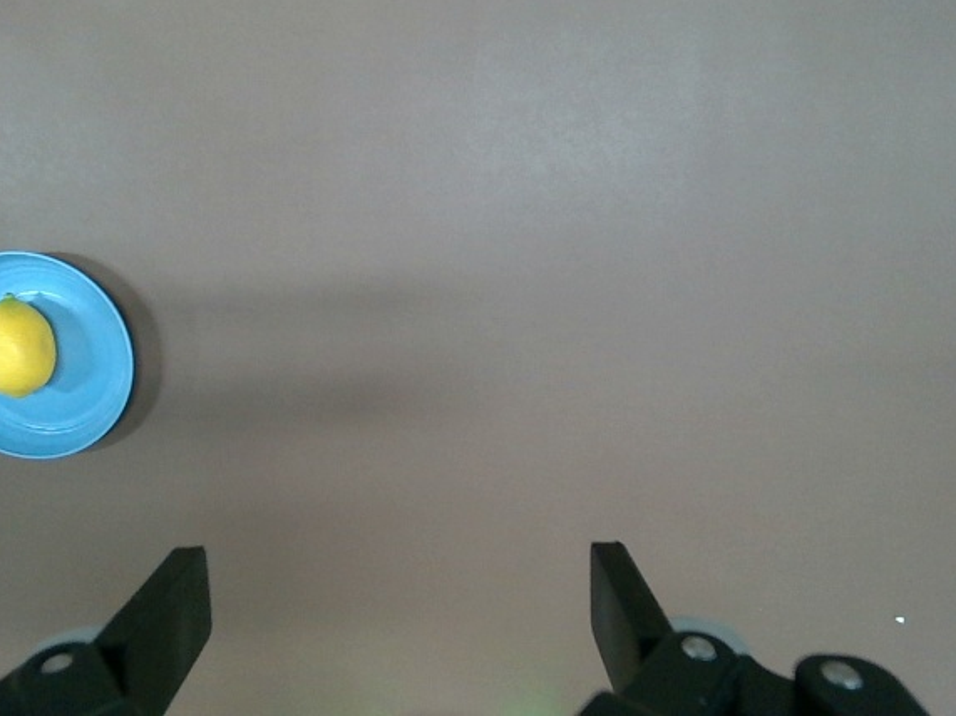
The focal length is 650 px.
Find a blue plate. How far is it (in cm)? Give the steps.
Location: (62, 419)
Endpoints: (26, 253), (26, 457)
Size in the image = 457 - 253 = 204 px
Physical size ≈ 19.7 cm
Depth = focal length · physical size / size in the image = 650 · 19.7 / 204 = 62.8 cm
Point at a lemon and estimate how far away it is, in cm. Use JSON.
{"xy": [14, 348], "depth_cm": 56.0}
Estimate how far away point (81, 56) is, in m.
0.574
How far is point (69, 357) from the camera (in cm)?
61.2
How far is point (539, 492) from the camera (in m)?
0.638
